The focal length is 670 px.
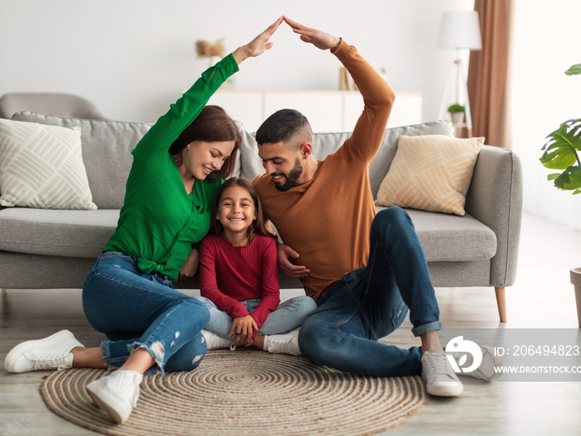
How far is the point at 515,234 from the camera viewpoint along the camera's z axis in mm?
2580

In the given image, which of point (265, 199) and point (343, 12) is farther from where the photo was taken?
point (343, 12)

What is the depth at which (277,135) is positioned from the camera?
6.74ft

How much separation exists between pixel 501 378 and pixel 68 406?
1.23 metres

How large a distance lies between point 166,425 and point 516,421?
34.5 inches

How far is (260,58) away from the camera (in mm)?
5895

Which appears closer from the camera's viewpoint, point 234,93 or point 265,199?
point 265,199

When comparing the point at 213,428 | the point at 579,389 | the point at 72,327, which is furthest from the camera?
the point at 72,327

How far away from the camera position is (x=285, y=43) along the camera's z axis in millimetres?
5918

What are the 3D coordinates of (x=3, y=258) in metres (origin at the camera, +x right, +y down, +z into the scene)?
(-1.06, 0.15, 2.45)

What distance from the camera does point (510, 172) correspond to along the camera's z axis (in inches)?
101

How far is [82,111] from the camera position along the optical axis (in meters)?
4.68

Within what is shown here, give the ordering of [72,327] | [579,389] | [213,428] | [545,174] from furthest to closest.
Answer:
[545,174]
[72,327]
[579,389]
[213,428]

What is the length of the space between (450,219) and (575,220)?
2.48 m

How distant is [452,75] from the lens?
6.09 m

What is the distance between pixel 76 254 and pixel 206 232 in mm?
550

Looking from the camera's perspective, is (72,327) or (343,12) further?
(343,12)

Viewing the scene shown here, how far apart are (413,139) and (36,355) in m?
1.80

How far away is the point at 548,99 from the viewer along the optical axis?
514 cm

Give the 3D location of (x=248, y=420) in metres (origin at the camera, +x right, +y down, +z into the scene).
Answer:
(-0.10, 0.50, 1.66)

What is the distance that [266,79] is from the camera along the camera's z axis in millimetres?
5950

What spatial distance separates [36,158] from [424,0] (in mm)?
4312

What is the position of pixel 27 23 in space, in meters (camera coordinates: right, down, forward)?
(-2.20, -1.63, 5.56)
